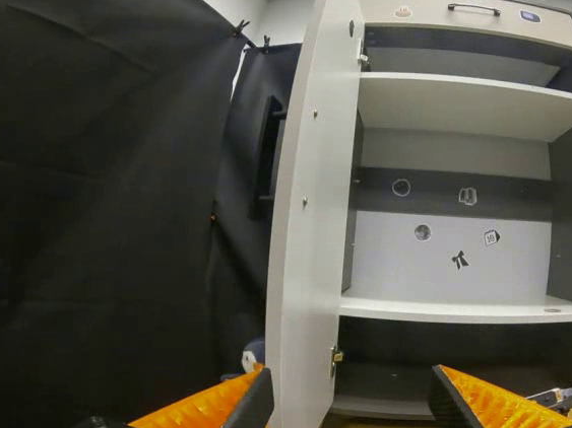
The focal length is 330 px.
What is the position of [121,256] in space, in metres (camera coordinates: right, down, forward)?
(-0.382, 0.100, 0.670)

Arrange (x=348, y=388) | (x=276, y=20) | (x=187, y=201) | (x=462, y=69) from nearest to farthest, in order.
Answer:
1. (x=348, y=388)
2. (x=462, y=69)
3. (x=187, y=201)
4. (x=276, y=20)

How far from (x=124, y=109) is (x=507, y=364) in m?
1.082

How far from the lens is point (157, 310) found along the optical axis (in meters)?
0.741

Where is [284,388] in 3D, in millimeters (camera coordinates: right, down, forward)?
(-9, 165, 238)

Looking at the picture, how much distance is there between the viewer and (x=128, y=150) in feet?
2.264

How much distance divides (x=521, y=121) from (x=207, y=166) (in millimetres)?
813

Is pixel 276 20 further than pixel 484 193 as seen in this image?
Yes

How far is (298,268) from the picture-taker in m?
0.272

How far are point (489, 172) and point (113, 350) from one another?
984 mm

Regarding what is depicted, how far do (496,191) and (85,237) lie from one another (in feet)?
2.961

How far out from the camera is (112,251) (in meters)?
0.651

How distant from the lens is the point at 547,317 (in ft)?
1.108

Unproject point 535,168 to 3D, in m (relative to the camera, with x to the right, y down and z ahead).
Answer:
(0.565, -0.131, 0.579)

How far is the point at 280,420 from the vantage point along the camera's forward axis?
0.228 m

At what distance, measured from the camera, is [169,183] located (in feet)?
2.622

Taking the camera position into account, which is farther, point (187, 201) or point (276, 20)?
point (276, 20)

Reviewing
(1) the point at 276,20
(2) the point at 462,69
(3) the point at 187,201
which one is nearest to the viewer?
(2) the point at 462,69

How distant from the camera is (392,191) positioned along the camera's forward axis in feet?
2.291

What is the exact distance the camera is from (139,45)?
0.657 meters

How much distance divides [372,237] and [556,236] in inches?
16.79

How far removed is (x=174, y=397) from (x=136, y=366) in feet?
0.546
